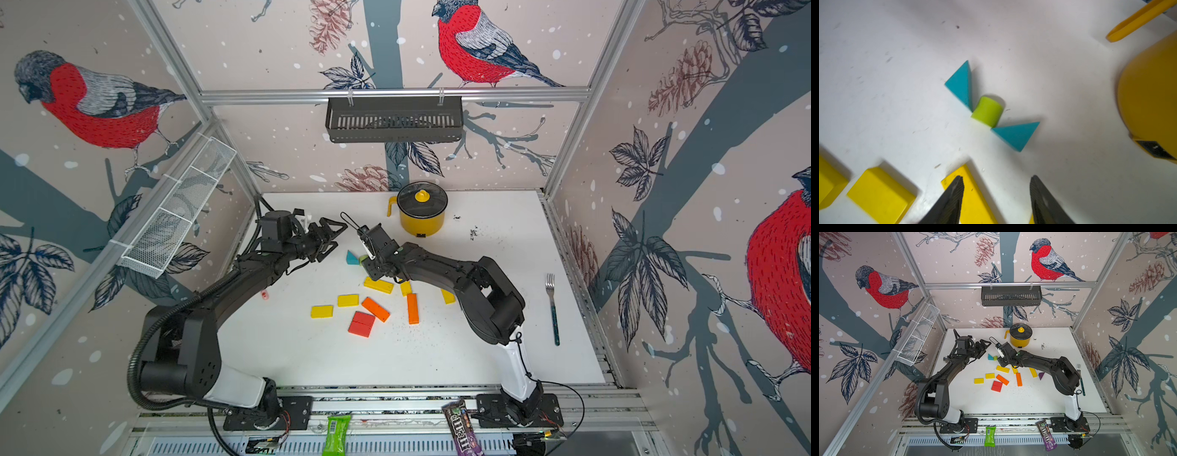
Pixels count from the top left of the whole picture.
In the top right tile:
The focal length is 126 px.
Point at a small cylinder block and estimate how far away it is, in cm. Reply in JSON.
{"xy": [987, 111], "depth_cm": 15.4}
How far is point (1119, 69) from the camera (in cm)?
19.8
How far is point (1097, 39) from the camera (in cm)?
20.7
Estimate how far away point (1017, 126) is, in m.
0.14
